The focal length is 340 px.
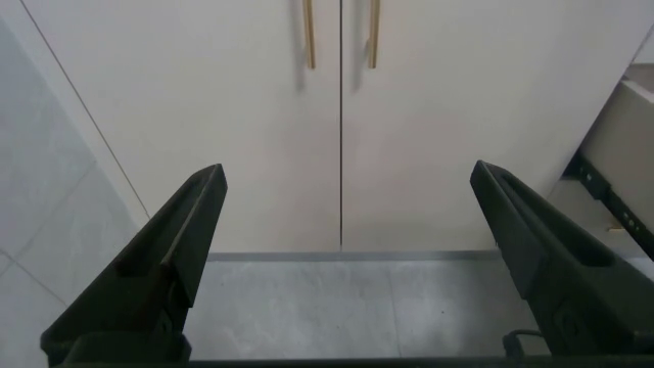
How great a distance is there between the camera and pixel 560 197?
59.1cm

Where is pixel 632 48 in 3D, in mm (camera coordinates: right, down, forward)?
(377, -171, 410)

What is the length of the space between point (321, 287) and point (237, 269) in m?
0.215

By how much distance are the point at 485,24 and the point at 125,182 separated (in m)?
0.594

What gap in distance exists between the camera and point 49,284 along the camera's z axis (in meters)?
0.483

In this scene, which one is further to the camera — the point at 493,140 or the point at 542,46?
the point at 493,140

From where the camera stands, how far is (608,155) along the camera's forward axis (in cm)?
47.7

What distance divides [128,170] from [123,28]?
0.242 meters

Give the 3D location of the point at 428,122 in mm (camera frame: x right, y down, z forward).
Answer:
(150, -95, 488)

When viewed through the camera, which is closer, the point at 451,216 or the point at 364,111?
the point at 364,111

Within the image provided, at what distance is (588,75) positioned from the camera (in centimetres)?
43.4

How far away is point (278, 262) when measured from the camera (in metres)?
0.845

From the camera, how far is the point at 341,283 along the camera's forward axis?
79.9 centimetres

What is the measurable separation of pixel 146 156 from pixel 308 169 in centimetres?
25.9

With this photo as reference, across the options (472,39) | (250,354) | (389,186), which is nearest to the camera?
(472,39)

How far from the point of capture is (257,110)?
479 millimetres

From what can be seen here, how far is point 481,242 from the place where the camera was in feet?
2.253

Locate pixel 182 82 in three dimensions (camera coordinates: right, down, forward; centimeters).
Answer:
(-19.1, -14.1, 44.9)

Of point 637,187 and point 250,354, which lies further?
point 250,354

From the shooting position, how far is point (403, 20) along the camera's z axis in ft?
1.284

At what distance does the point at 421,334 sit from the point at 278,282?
34.1 cm

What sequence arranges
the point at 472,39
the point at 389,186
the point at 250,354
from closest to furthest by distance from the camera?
the point at 472,39 → the point at 389,186 → the point at 250,354

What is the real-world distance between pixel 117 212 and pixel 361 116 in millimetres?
465
